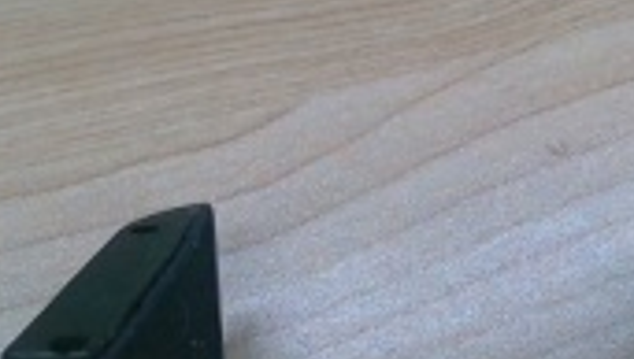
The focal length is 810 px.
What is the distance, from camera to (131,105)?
0.134 m

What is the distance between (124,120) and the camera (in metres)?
0.133

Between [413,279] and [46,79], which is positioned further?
[46,79]

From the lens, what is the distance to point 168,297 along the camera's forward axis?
0.078 m

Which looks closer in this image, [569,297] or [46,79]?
[569,297]

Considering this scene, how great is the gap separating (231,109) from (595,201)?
59 millimetres

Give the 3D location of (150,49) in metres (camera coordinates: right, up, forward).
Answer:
(-0.028, 0.022, 0.140)

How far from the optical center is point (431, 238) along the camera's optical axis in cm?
11.7

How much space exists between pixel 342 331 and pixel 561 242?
3.5 centimetres

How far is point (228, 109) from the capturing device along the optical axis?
5.22 inches

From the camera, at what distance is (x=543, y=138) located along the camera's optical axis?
4.91 inches

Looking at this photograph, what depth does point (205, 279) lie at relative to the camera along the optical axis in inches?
3.50

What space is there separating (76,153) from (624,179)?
0.085 metres

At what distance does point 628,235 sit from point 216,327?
0.061 m

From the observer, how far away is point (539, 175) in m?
0.121

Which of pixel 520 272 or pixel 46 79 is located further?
pixel 46 79

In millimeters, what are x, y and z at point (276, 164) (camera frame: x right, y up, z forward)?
(-6, 2, 126)

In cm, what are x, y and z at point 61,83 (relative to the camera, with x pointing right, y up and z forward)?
(-4.2, 1.6, 13.8)

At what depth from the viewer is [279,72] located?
0.445 ft

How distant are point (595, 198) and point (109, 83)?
0.080 m

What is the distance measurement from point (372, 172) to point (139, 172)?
3.6cm
